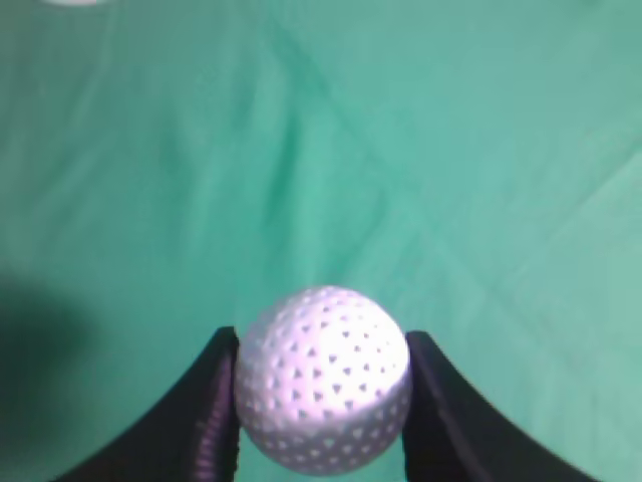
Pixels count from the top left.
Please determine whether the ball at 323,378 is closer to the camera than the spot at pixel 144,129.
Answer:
Yes
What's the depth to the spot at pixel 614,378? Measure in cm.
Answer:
About 27.5 cm
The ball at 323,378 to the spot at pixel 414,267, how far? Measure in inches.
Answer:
About 8.4 in
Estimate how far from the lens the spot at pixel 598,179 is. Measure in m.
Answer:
About 0.306 m
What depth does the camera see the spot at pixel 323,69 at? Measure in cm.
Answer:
About 33.7 cm
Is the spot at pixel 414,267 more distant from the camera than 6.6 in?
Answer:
Yes
